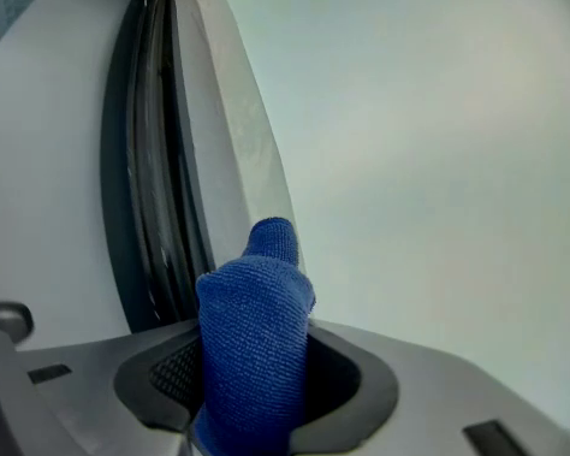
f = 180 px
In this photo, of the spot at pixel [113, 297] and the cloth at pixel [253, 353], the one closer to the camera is the cloth at pixel [253, 353].
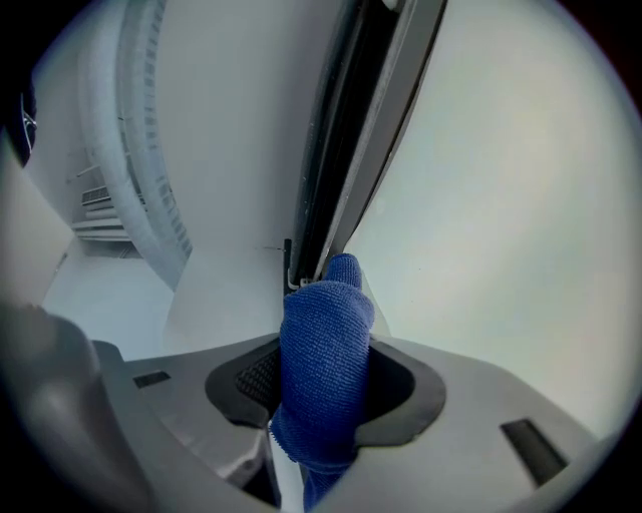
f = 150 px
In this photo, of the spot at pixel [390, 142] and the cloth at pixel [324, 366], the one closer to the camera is the cloth at pixel [324, 366].
